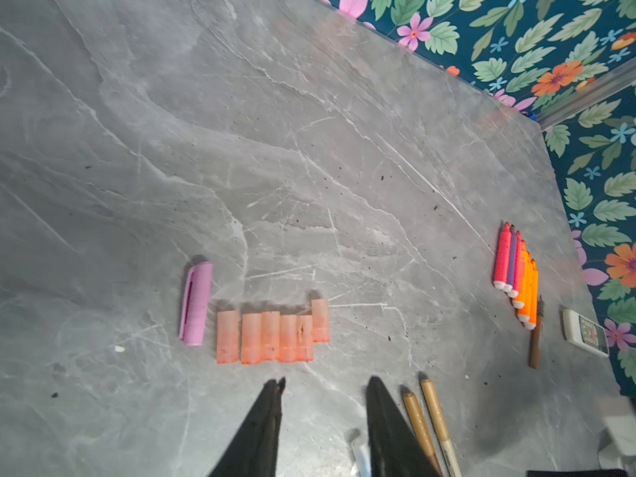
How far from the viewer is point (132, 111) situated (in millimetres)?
226

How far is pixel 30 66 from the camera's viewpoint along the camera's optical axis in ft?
0.665

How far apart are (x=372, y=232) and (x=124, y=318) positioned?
0.783ft

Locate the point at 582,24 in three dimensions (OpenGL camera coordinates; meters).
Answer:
(0.470, 0.356, -0.457)

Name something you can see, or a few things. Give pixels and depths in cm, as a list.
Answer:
- white remote (586, 331): 46.2 cm
- pink cap (195, 304): 20.1 cm

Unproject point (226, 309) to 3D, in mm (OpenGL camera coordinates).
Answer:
(-74, -54, -219)

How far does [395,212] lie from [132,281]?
0.906 feet

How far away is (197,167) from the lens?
0.238m

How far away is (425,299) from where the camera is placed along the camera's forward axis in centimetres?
32.2

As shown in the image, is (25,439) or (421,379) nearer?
(25,439)

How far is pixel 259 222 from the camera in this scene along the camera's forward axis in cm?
25.1

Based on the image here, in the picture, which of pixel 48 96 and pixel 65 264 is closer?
pixel 65 264

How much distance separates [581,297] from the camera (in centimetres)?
52.6

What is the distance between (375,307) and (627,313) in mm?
660

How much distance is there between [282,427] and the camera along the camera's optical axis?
21.5cm

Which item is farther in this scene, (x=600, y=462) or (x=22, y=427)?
(x=600, y=462)

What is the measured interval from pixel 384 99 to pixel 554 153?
0.587 m

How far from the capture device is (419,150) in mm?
395
